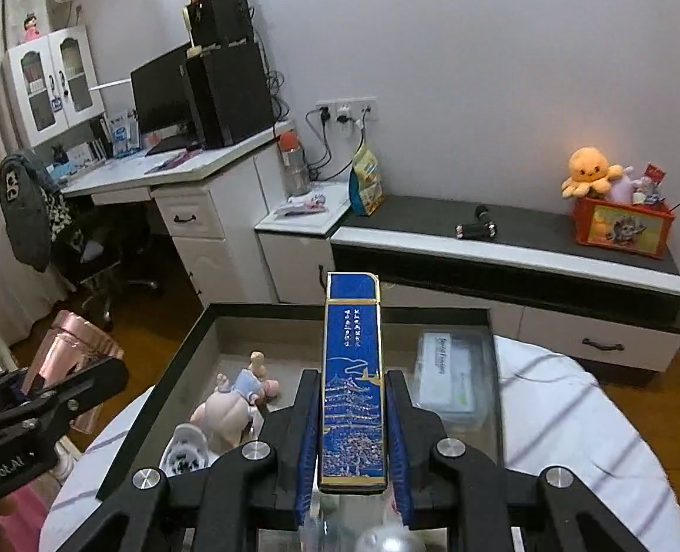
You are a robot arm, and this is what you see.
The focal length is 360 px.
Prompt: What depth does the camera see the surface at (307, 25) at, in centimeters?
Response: Maybe 113 centimeters.

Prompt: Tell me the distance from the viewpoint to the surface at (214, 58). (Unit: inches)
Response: Around 40 inches.

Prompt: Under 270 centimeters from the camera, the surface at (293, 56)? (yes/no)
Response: yes

